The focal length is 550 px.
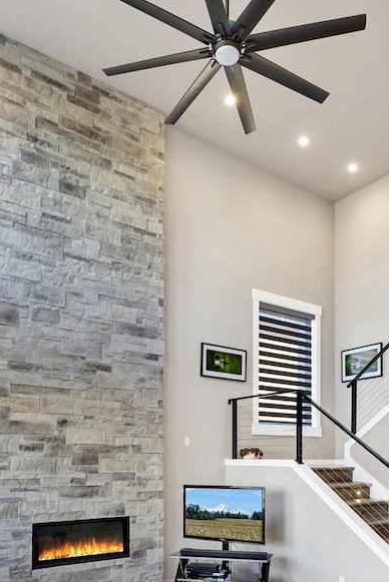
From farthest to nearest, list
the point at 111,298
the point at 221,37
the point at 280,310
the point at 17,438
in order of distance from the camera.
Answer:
the point at 280,310
the point at 111,298
the point at 17,438
the point at 221,37

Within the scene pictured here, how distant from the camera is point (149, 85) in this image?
6.28m

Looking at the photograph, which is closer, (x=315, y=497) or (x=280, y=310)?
(x=315, y=497)

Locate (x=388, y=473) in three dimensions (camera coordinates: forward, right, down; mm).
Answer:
(6037, 2258, 2117)

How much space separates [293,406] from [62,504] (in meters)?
3.53

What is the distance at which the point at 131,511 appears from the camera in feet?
17.9

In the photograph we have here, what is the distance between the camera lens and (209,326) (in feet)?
22.1

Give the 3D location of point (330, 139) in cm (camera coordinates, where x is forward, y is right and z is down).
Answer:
(705, 170, -186)

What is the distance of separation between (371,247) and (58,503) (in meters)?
5.39

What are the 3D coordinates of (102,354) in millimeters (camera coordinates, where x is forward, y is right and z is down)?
(5645, -923, 653)

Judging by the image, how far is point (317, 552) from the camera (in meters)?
5.08

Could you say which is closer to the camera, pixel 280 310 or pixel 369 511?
pixel 369 511

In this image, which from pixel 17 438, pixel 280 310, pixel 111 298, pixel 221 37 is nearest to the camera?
pixel 221 37

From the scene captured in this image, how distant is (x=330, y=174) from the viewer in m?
7.87

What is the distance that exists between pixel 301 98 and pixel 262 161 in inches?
58.7

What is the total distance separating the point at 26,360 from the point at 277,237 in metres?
3.97

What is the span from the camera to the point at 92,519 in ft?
17.0

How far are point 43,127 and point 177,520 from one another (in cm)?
426

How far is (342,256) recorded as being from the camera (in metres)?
8.33

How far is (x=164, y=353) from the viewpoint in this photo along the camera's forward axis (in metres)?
6.24

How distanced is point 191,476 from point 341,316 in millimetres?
3470

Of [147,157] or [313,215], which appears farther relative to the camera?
[313,215]

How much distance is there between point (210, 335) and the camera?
671cm
